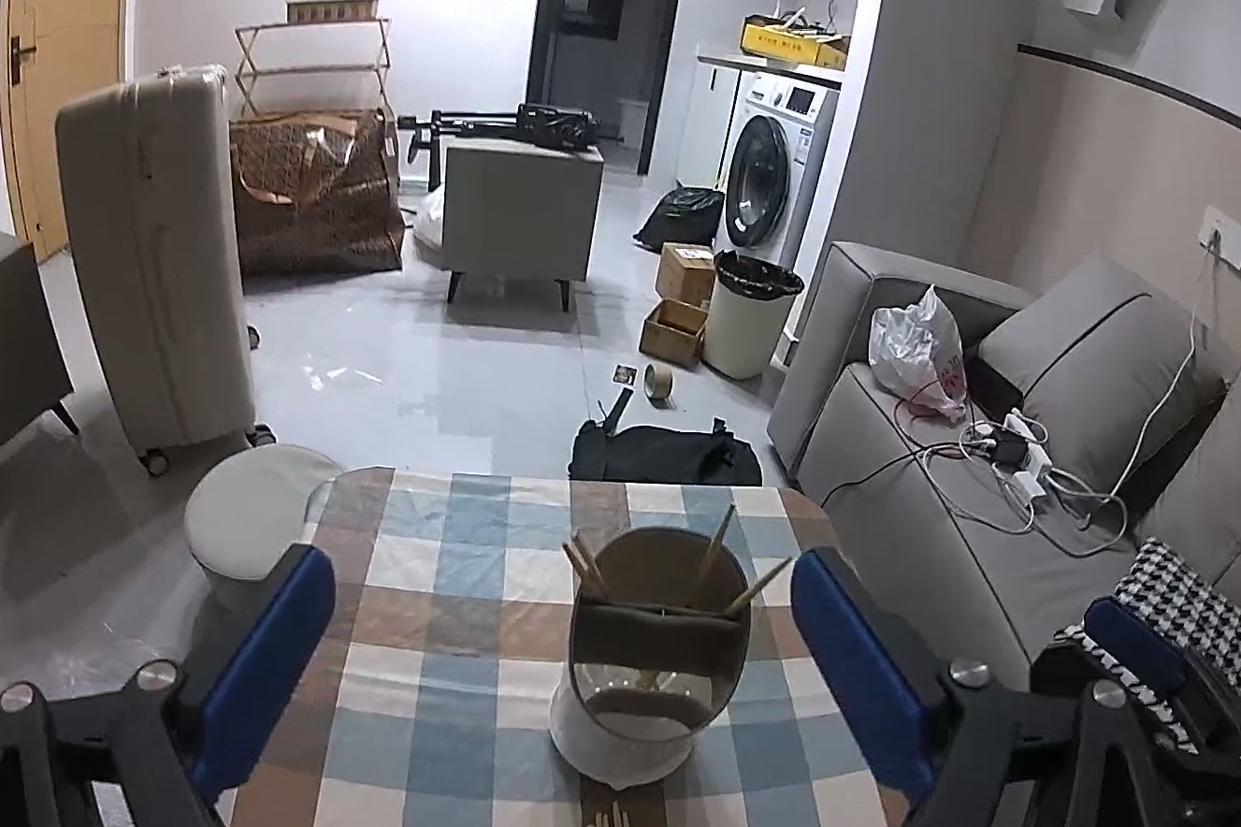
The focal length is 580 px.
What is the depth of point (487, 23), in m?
2.136
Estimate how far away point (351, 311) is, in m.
1.603
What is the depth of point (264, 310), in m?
1.542
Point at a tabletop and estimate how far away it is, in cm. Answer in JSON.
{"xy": [411, 706], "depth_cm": 39.6}
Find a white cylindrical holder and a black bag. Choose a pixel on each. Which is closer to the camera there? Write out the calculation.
White cylindrical holder: at (650, 660), depth ~ 34.6 cm
Black bag: at (664, 456), depth ~ 110.2 cm
Depths: 34.6 < 110.2
Closer: white cylindrical holder
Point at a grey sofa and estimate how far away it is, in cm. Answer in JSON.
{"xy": [973, 500], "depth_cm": 67.3}
